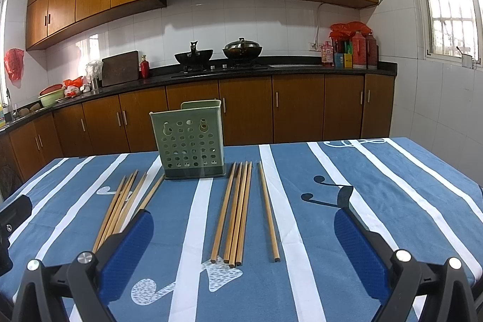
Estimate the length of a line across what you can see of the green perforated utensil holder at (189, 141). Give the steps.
True size ≈ 13.1 cm
Edge pixels: (156, 143), (223, 137)
Size in the image = √((223 − 156)² + (143 − 137)²) = 67 px
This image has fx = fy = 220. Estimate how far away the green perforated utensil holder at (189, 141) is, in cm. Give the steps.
Distance from the camera = focal length × true size ÷ size in the image = 220 × 13.1 ÷ 67 = 43.0 cm
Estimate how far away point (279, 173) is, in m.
0.436
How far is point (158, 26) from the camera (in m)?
1.700
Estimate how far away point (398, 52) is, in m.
1.425
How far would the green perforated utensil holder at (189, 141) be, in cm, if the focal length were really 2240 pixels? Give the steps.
Distance from the camera = focal length × true size ÷ size in the image = 2240 × 13.1 ÷ 67 = 438.0 cm
